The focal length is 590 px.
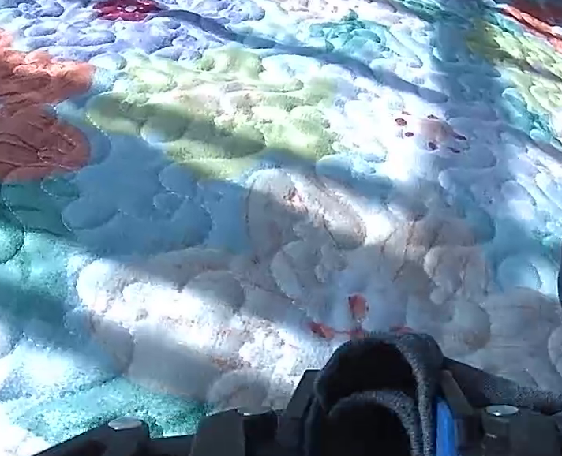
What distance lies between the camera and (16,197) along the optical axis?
8.48 inches

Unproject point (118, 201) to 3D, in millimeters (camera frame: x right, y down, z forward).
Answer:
(-64, -11, 225)

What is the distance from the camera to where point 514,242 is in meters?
0.261

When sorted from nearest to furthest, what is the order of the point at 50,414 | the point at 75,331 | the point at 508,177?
the point at 50,414
the point at 75,331
the point at 508,177

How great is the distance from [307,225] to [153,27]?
7.20 inches

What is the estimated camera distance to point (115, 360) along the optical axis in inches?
6.84

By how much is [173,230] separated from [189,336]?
0.049 metres

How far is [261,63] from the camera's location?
1.095 feet

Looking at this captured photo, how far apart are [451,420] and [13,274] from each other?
0.151 meters

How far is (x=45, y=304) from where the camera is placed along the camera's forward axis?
0.600 ft

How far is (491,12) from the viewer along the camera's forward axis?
518mm

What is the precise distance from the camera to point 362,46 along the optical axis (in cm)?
38.1

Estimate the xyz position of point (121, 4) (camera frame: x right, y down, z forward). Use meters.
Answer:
(-0.108, -0.145, 0.358)

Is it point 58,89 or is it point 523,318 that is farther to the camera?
point 58,89

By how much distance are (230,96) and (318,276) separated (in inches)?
4.71

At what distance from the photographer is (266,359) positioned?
7.31 inches

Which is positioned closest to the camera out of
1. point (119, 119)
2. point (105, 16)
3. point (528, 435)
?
point (528, 435)

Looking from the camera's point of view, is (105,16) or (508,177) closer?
(508,177)

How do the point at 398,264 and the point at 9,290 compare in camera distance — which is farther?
the point at 398,264

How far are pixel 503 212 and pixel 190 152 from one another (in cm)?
15.3

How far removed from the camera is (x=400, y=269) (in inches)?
9.08

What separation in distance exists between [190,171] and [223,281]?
61 mm

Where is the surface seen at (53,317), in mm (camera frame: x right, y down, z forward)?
(-74, 28, 180)
